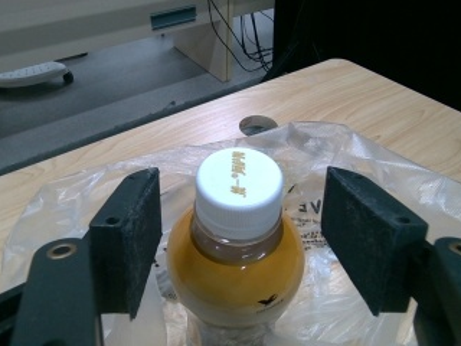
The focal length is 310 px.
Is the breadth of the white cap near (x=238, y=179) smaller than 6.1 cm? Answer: yes
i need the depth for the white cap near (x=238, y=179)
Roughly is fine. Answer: 10 cm
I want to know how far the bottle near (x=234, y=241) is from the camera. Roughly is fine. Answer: 11 cm
